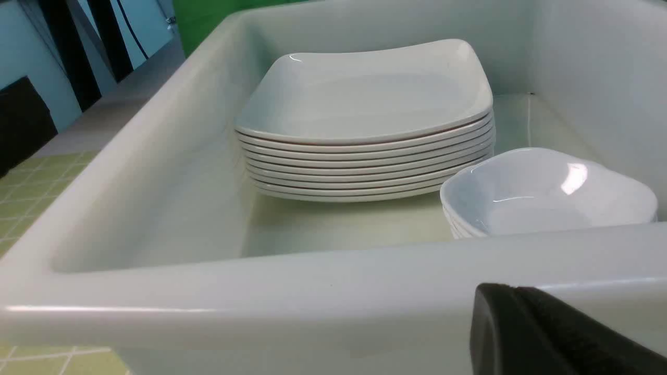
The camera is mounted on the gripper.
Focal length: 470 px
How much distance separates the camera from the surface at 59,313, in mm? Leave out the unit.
155
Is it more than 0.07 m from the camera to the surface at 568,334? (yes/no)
yes
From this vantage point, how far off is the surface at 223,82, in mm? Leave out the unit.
422
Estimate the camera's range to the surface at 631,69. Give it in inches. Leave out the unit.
15.3
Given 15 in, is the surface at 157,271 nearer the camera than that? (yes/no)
yes
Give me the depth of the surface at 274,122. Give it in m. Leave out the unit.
0.429
